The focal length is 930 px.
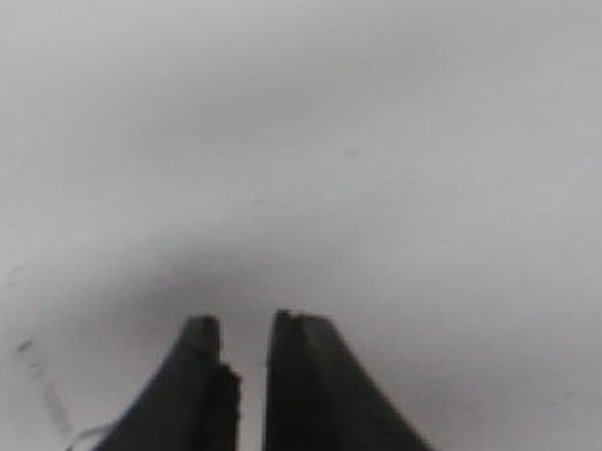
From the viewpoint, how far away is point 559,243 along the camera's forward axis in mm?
237

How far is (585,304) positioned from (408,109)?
0.215 feet

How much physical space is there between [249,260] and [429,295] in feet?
0.149

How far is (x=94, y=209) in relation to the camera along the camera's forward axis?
0.230m

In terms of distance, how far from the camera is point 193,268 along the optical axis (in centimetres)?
23.2

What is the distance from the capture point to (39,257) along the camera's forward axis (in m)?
0.230

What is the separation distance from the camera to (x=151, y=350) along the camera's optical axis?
234 millimetres

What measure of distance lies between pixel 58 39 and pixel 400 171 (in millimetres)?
91

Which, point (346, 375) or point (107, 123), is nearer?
point (346, 375)

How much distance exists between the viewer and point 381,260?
0.235m

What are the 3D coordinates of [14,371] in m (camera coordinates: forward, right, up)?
(0.232, -0.071, -0.036)

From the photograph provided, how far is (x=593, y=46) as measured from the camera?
233 mm

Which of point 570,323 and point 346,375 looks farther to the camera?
point 570,323

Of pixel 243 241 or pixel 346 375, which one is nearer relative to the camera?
pixel 346 375

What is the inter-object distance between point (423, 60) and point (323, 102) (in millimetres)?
27

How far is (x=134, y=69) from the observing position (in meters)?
0.228

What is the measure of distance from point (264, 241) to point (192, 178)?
0.024 meters

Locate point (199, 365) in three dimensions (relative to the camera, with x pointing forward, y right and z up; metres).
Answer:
(0.110, -0.012, -0.016)

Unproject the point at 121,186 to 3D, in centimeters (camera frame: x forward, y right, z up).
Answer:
(23.0, -4.4, 1.0)

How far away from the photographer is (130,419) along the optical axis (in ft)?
0.316
